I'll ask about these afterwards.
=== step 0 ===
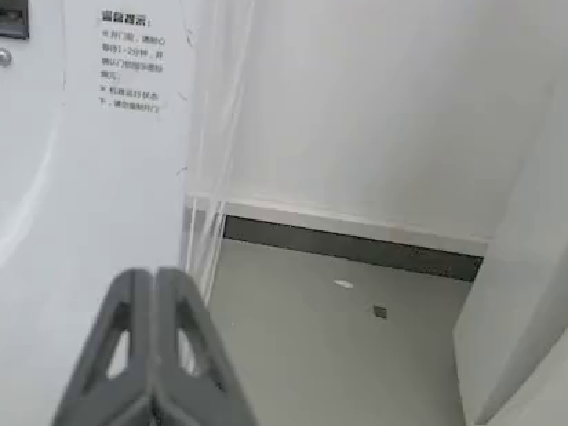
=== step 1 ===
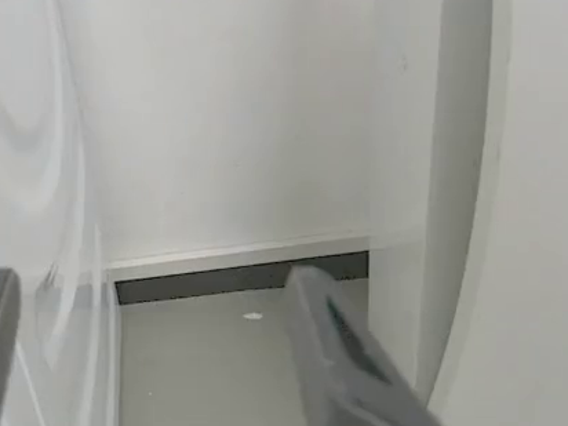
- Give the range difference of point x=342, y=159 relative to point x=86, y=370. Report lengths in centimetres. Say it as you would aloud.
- thirty-one centimetres
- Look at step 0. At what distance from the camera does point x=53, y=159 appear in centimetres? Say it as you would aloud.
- thirty-four centimetres
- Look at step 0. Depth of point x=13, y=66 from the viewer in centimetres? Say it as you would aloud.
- thirty-three centimetres
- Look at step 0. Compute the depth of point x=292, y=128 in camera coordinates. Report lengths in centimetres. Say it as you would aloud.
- ninety centimetres
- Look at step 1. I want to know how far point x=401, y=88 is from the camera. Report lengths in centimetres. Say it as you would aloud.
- fifty-seven centimetres
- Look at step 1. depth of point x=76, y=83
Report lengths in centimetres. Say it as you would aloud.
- seventy-seven centimetres
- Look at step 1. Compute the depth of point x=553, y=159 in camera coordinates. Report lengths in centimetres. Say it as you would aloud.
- forty-eight centimetres
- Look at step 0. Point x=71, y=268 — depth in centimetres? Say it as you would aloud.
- thirty-eight centimetres
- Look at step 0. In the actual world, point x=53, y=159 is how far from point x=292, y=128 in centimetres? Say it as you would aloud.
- fifty-nine centimetres
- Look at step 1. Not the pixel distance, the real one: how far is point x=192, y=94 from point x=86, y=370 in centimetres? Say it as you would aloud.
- thirty-seven centimetres
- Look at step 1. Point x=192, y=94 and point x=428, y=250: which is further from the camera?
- point x=192, y=94
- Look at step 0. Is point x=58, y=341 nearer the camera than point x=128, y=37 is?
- no
